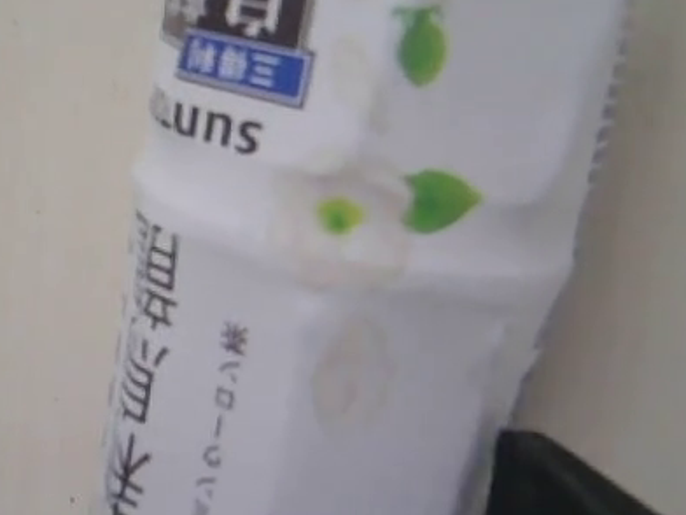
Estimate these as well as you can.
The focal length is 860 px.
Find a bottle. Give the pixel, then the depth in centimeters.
(345, 333), 10.0 cm

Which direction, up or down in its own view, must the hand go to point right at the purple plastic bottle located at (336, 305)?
Not in frame.

